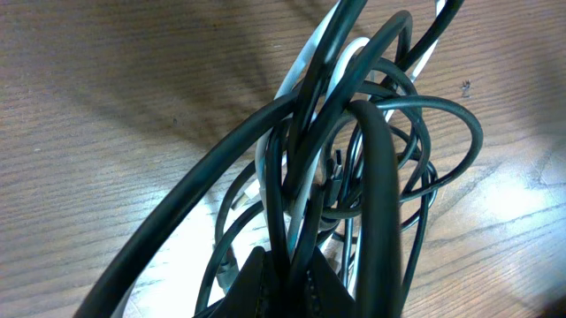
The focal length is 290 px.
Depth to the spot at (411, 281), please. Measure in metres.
0.249
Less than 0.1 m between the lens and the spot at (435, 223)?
no
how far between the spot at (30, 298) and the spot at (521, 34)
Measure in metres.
0.398
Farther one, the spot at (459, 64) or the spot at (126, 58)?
spot at (459, 64)
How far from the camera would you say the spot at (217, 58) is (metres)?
0.170
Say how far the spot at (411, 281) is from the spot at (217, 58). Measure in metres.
0.237
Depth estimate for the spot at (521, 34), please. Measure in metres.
0.241
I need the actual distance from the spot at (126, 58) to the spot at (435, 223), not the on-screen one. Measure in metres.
0.259
